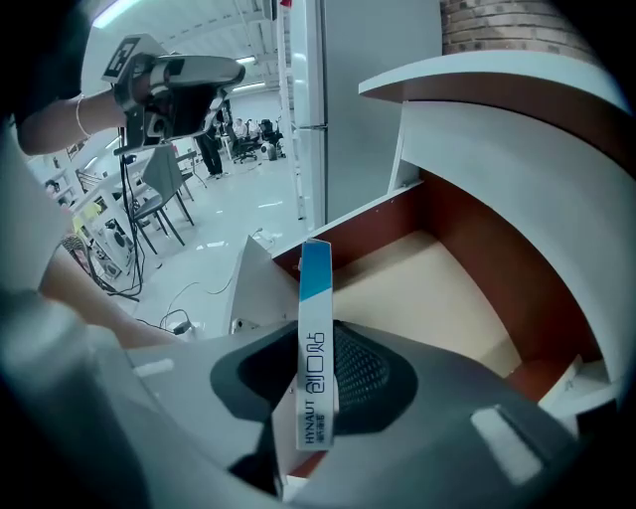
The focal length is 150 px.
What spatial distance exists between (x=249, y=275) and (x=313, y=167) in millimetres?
480

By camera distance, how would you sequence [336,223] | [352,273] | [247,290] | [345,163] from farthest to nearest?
[345,163], [352,273], [336,223], [247,290]

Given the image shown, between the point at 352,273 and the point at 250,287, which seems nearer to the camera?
the point at 250,287

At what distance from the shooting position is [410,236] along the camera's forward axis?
0.814 feet

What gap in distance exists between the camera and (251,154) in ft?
11.89

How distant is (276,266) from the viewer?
0.818 feet

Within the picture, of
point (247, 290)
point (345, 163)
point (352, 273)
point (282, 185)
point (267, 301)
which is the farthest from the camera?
point (282, 185)

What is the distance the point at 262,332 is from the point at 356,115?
62.2cm

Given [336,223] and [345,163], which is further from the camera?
[345,163]

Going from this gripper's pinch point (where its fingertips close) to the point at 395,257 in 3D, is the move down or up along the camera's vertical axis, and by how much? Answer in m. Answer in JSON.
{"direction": "up", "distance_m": 0.037}

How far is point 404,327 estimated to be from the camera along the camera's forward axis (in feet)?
0.59

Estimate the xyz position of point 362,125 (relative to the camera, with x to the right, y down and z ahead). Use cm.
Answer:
(15.6, -43.5, 43.4)

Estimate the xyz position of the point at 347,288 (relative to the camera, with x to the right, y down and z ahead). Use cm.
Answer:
(5.2, 7.2, 26.1)

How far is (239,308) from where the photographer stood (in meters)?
0.14

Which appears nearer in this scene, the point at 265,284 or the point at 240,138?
the point at 265,284

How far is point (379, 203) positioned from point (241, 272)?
20.1 centimetres

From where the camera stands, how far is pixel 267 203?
5.285 feet

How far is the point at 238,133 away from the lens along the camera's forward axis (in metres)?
3.54

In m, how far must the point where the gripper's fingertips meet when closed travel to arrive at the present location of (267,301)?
0.10

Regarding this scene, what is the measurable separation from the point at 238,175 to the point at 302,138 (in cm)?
272.7

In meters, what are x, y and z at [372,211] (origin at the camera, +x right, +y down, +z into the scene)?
(0.077, -0.054, 0.206)

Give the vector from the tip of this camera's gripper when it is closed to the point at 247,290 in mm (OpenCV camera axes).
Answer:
(-73, -5, 52)

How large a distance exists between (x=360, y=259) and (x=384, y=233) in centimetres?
6.8

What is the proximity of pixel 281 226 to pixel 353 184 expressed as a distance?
2.685 ft

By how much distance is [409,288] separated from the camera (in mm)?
205

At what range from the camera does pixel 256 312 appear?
0.15 m

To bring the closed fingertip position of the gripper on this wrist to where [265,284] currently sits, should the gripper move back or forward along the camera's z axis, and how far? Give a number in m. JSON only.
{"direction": "forward", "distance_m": 0.090}
